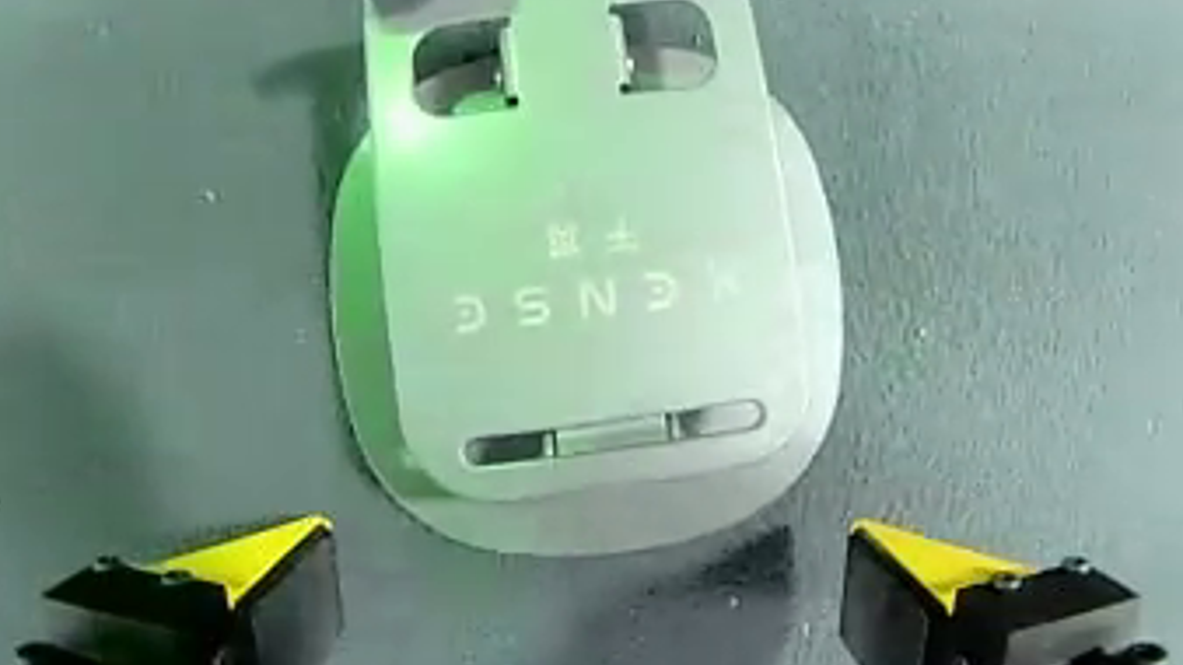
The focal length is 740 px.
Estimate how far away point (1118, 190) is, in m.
0.125
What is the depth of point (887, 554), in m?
0.087
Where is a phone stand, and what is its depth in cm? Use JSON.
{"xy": [572, 271], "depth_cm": 10.2}
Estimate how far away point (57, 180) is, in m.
0.118
